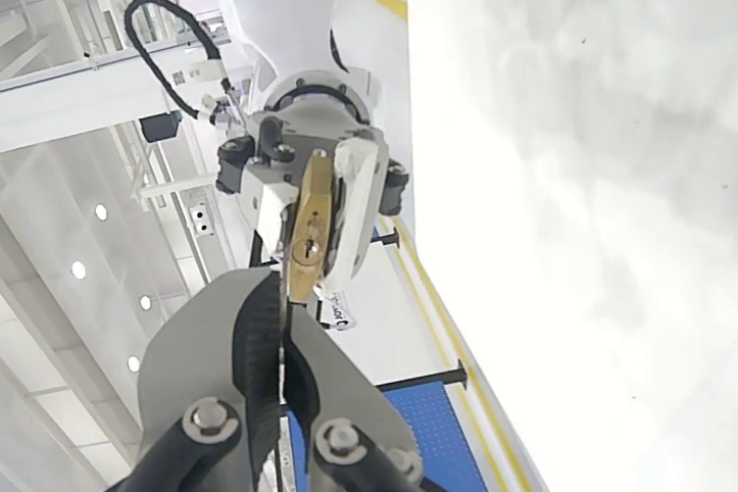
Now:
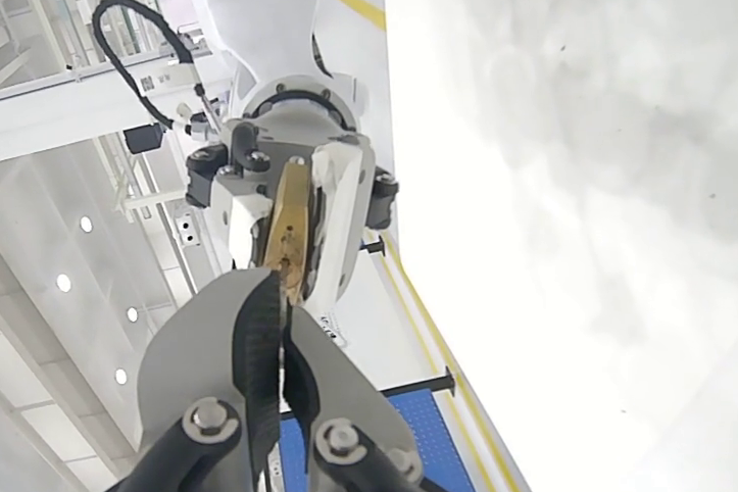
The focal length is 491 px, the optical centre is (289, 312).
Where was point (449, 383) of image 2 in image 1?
[461, 376]
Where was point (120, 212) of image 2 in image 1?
[136, 201]
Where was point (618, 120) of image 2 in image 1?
[628, 114]
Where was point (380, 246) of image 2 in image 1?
[394, 238]
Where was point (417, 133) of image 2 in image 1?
[433, 124]
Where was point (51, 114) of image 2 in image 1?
[68, 102]
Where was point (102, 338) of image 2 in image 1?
[116, 325]
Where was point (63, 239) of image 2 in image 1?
[79, 227]
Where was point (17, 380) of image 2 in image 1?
[32, 365]
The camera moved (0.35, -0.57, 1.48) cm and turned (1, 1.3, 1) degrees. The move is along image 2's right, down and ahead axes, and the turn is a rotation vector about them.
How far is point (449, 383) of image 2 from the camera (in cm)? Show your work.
Same point in image 1: (461, 376)
Lens distortion: small
Without the rotation = (461, 376) rotated by (-1, -1.3, -1) degrees = (450, 381)
Shift in y = 381 - 383 = -2 px, too small to triangulate
Depth by eye ≈ 267.0 cm
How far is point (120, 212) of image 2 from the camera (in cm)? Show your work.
Same point in image 1: (136, 201)
Lens distortion: small
Without the rotation = (136, 201) rotated by (-1, -1.3, -1) degrees = (122, 212)
Shift in x = 122 - 120 = 2 px, too small to triangulate
Depth by eye ≈ 538.0 cm
